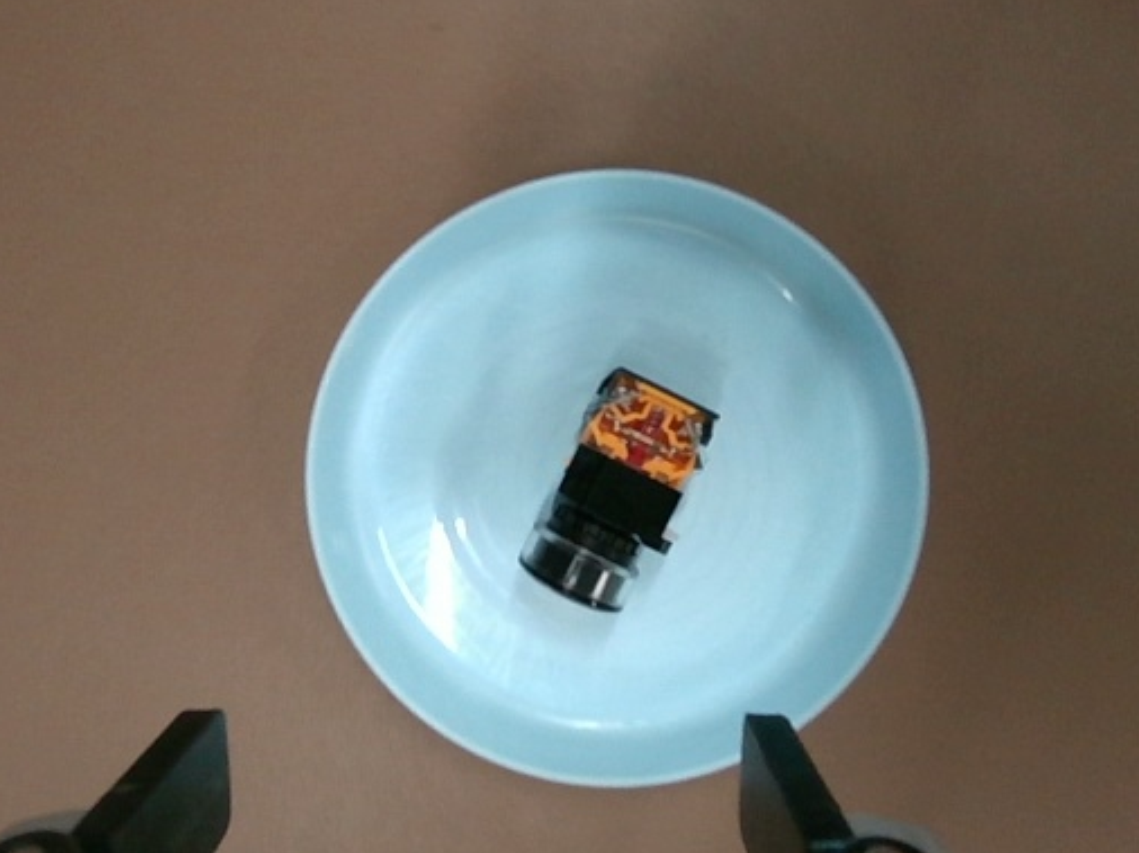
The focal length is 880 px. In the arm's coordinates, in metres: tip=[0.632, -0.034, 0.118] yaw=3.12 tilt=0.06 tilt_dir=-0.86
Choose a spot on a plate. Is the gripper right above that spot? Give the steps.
Plate: pixel (467, 559)
Where the gripper would land: (523, 612)
Error right in the image ≈ -0.017 m
Error up in the image ≈ 0.018 m
Image right, in the arm's axes = (cos(yaw), sin(yaw)) = (cos(3.12), sin(3.12)) = (-1.000, 0.022)
Image up, in the arm's axes = (-sin(yaw), cos(yaw)) = (-0.022, -1.000)
Move = error right × image right + error up × image up = -0.017 × (-1.000, 0.022) + 0.018 × (-0.022, -1.000) = (0.017, -0.018) m
Goal = tip + move = (0.632, -0.034) + (0.017, -0.018) = (0.649, -0.052) m
Distance to move = √(0.017² + (-0.018)²) = 0.025 m
Lined up (within 0.02 m)? 0.025 ≥ 0.02, so no
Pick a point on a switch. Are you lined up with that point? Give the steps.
Switch: pixel (624, 485)
Where the gripper would land: (523, 612)
Error right in the image ≈ 0.032 m
Error up in the image ≈ 0.044 m
Image right, in the arm's axes = (cos(yaw), sin(yaw)) = (cos(3.12), sin(3.12)) = (-1.000, 0.022)
Image up, in the arm's axes = (-sin(yaw), cos(yaw)) = (-0.022, -1.000)
Move = error right × image right + error up × image up = 0.032 × (-1.000, 0.022) + 0.044 × (-0.022, -1.000) = (-0.033, -0.043) m
Goal = tip + move = (0.632, -0.034) + (-0.033, -0.043) = (0.599, -0.077) m
Distance to move = √((-0.033)² + (-0.043)²) = 0.054 m
Lined up (within 0.02 m)? 0.054 ≥ 0.02, so no
